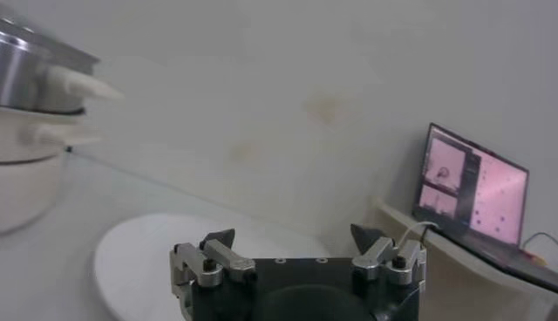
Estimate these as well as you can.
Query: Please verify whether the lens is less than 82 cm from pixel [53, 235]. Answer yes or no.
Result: Yes
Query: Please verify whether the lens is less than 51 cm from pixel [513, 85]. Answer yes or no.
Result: No
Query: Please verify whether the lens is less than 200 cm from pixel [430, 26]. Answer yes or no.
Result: Yes
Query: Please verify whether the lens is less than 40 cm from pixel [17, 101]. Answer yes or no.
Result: Yes
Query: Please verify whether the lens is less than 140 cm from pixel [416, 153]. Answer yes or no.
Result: Yes
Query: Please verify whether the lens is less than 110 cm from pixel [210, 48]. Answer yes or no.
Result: Yes
